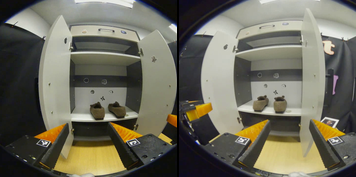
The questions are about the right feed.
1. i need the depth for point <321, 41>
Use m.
0.126 m
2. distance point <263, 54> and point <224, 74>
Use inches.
12.5 in
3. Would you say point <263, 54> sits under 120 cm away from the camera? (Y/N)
Y
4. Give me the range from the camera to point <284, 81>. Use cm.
70.1 cm
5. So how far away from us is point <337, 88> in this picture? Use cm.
72.4 cm
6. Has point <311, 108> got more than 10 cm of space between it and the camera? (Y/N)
Y
